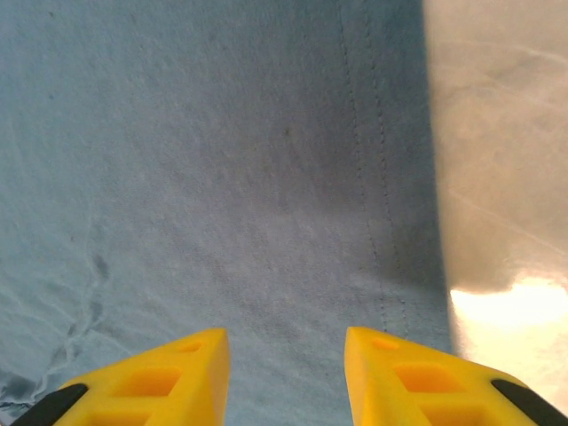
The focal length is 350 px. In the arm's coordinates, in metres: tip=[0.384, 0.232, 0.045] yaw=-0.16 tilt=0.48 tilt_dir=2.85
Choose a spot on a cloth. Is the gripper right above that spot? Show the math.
Cloth: at (217, 161)
Where the gripper would land: (327, 284)
Gap right in the image ≈ -0.042 m
Gap up in the image ≈ 0.039 m
Image right, in the arm's axes = (cos(yaw), sin(yaw)) = (cos(-0.16), sin(-0.16)) = (0.987, -0.159)
Image up, in the arm's axes = (-sin(yaw), cos(yaw)) = (0.159, 0.987)
Move = gap right · image right + gap up · image up = -0.042 · (0.987, -0.159) + 0.039 · (0.159, 0.987) = (-0.035, 0.045) m
New position = tip + move = (0.384, 0.232) + (-0.035, 0.045) = (0.349, 0.277) m
Length of the move = √((-0.035)² + 0.045²) = 0.057 m
Lined up (within 0.02 m)? 0.057 ≥ 0.02, so no
